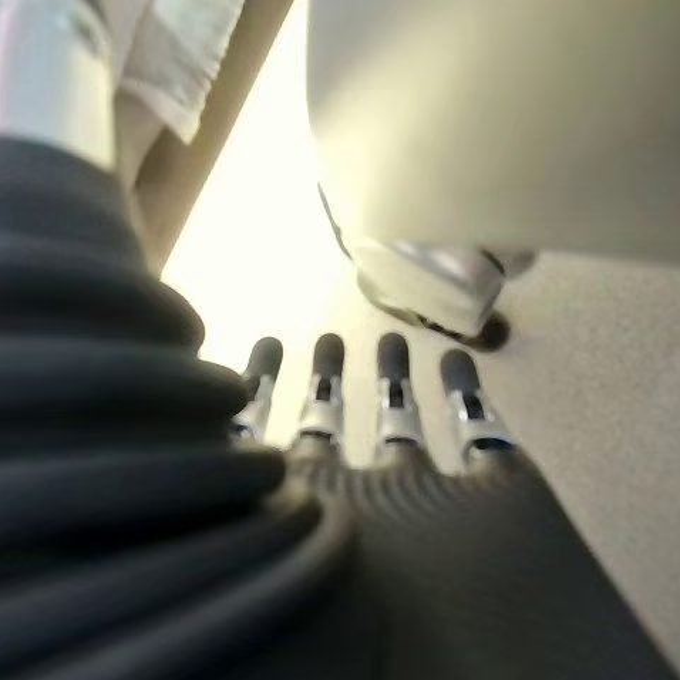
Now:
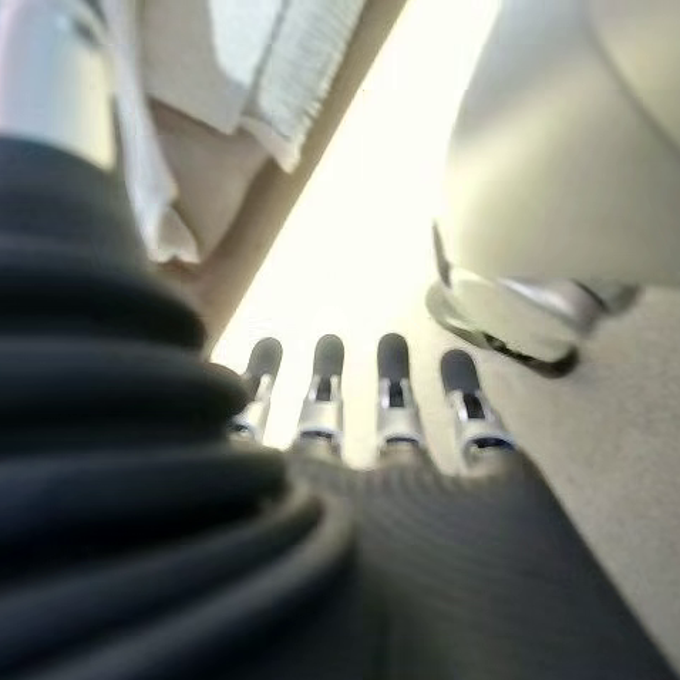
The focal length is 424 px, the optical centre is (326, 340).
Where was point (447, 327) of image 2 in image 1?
[383, 309]
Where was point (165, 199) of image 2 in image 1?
hidden
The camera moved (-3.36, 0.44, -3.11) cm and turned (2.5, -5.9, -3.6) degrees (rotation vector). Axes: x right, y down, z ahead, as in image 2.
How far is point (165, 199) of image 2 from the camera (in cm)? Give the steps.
Same point in image 1: hidden, so can't triangulate
Estimated depth ≈ 35.4 cm
